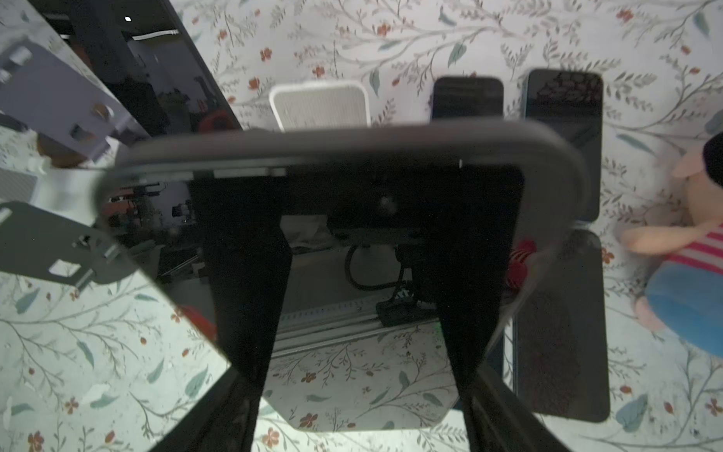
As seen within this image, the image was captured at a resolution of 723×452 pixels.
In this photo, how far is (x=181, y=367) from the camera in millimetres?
263

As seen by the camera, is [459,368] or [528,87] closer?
[459,368]

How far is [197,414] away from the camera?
0.066 m

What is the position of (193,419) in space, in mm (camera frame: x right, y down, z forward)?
(-41, 44, 64)

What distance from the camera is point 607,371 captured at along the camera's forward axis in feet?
0.712

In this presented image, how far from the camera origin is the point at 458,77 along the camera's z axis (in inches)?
10.84

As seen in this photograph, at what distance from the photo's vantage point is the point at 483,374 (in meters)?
0.080

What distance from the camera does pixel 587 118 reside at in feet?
0.824

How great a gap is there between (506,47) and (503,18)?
0.122 feet

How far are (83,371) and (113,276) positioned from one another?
0.299ft

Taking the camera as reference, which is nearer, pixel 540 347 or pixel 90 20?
pixel 90 20

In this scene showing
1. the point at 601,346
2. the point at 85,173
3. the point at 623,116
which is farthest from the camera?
the point at 85,173

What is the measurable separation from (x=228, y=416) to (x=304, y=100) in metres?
0.153

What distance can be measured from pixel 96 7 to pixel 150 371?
0.287 meters

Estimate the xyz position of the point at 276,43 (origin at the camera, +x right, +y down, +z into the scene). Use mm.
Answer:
(-106, -213, 318)

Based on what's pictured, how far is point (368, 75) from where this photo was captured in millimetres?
296

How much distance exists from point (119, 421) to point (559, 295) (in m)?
0.430

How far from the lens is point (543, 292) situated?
0.762 ft

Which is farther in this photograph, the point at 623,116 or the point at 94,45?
the point at 623,116

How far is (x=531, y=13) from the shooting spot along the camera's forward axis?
287mm

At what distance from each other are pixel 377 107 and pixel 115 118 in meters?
0.266

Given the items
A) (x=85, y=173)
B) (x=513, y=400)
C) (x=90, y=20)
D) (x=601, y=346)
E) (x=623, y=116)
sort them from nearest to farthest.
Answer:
(x=513, y=400) → (x=90, y=20) → (x=601, y=346) → (x=623, y=116) → (x=85, y=173)

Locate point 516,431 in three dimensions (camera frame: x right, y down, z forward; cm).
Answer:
(3.6, 4.5, 6.2)
